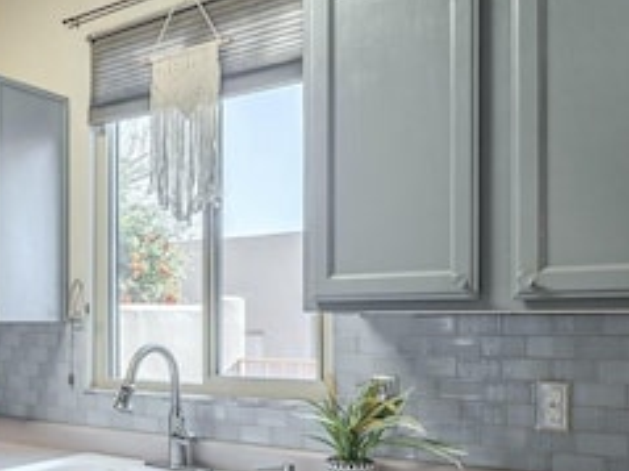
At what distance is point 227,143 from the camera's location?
2.47 metres

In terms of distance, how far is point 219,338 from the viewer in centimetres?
242

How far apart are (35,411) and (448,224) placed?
5.96ft

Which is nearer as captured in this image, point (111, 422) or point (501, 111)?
point (501, 111)

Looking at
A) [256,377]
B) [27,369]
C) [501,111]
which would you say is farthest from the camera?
[27,369]

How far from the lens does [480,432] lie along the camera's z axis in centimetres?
189

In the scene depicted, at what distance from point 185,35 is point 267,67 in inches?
14.1

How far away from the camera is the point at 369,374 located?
2.06 m

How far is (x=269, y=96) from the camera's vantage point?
7.90ft

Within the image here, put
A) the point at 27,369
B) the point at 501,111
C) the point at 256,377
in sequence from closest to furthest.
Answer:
the point at 501,111, the point at 256,377, the point at 27,369

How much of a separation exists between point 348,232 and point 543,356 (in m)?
0.54

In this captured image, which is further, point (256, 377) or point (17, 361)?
point (17, 361)

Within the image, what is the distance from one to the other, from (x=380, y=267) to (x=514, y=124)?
15.5 inches

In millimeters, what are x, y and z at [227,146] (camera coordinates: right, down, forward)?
(-285, -275, 2468)

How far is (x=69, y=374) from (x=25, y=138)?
0.84m

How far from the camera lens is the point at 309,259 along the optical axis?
181 cm

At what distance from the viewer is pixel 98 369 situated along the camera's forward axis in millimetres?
2614

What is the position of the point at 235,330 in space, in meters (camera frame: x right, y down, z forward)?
(-0.26, 0.30, 2.41)

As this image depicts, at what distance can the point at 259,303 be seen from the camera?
2.38 metres

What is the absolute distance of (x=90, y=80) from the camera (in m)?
2.72

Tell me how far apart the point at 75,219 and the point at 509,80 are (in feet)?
5.49

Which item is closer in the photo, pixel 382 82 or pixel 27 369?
pixel 382 82

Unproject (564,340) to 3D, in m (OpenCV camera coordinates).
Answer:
(0.56, 0.25, 1.83)
